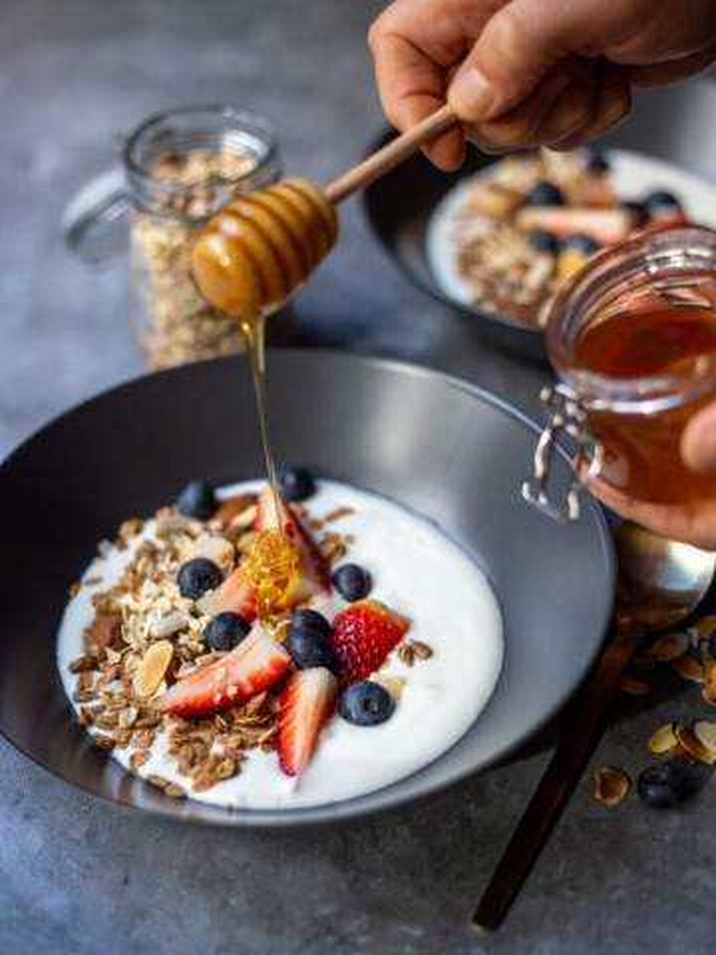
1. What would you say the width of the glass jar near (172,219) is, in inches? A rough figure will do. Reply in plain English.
The real width of the glass jar near (172,219) is roughly 3 in.
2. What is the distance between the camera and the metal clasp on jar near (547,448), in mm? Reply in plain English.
The metal clasp on jar near (547,448) is at a depth of 546 mm.
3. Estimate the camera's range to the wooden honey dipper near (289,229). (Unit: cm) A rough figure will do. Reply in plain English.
The depth of the wooden honey dipper near (289,229) is 59 cm.
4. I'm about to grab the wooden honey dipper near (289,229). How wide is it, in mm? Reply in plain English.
To grasp the wooden honey dipper near (289,229), the gripper must open about 27 mm.
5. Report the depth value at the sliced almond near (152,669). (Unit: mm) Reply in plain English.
The depth of the sliced almond near (152,669) is 611 mm.
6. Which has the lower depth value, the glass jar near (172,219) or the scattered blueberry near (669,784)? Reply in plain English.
When the glass jar near (172,219) and the scattered blueberry near (669,784) are compared by distance to the camera, the closer is the scattered blueberry.
